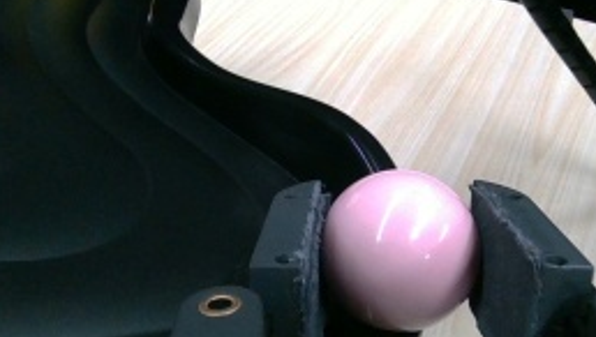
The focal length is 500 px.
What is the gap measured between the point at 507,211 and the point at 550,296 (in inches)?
0.78

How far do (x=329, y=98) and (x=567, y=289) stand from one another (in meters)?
0.287

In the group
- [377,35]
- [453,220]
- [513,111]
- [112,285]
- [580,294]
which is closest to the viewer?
[580,294]

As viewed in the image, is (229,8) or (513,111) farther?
(229,8)

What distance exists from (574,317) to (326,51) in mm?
338

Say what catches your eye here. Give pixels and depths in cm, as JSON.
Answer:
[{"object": "pink ball", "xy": [400, 248], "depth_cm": 8.5}]

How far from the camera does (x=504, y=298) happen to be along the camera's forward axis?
7.9 cm

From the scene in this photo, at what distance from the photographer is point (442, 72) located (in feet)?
1.197

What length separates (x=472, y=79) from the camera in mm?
358

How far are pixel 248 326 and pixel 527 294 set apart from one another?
4.1cm

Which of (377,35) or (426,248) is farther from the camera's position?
(377,35)

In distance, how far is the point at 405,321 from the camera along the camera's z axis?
8.7cm

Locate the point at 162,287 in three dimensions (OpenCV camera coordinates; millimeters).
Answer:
(-39, 35, 149)

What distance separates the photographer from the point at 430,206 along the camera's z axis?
0.089 metres

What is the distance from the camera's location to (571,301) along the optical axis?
2.67 inches

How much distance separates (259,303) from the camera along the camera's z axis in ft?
0.227

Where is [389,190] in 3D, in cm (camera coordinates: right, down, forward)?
(1.7, 0.4, 9.2)

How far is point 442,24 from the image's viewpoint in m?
0.414
